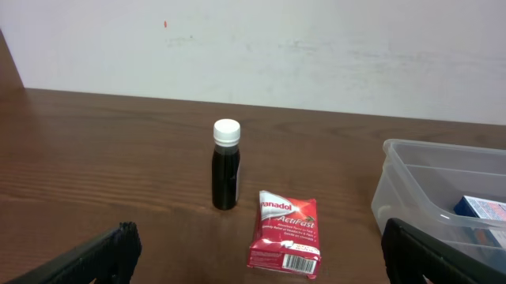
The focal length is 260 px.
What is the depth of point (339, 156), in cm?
45.0
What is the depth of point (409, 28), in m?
0.505
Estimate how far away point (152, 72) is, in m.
0.565
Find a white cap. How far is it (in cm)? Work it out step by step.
Pixel: (227, 126)
Edge pixels: (226, 119), (226, 146)
Size in the image = 146 - 119 = 27 px
True size ≈ 3.0 cm
Distance from the camera = focal length · true size / size in the image = 260 · 3.0 / 27 = 28.9 cm
